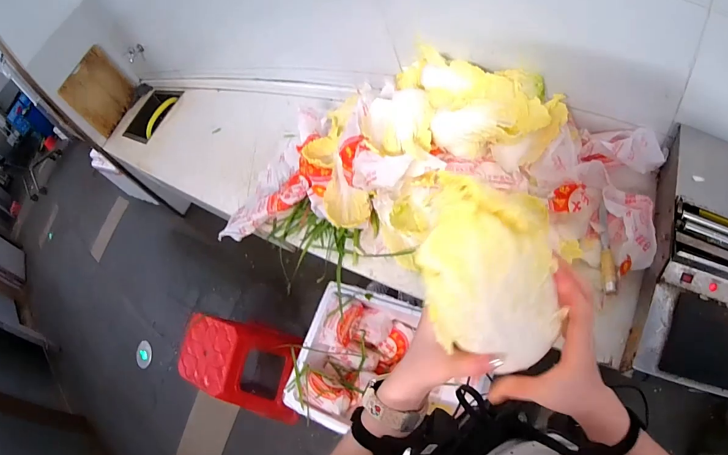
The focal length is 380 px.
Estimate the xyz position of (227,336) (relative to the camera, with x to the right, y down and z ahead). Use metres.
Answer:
(-0.503, 0.378, 1.248)

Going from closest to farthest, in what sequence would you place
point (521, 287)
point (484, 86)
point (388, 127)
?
point (521, 287) < point (484, 86) < point (388, 127)

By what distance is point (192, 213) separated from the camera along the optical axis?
2.245 meters

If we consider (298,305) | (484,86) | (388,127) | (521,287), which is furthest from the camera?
(298,305)

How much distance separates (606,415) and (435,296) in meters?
0.207

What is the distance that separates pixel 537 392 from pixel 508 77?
1.884ft

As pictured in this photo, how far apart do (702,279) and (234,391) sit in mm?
1396

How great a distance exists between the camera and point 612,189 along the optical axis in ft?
2.022

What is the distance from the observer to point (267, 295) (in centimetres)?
193.2

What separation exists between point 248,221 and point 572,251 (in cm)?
72.0

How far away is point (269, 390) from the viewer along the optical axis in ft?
5.261

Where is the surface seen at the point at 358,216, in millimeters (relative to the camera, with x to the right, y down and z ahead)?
(-12, -24, 798)

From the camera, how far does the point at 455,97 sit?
0.634 metres

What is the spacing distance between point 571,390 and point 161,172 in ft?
4.791

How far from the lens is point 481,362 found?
0.233m

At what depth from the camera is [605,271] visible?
57.0 cm

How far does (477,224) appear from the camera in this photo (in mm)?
192

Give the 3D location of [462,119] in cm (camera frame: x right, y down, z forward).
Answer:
(16.8, -19.2, 62.7)

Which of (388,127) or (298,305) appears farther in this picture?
(298,305)

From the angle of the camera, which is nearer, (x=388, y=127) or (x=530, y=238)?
(x=530, y=238)

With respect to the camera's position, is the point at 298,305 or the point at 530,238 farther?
the point at 298,305

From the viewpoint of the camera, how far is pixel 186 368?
1.291 meters

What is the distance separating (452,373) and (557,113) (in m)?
0.551
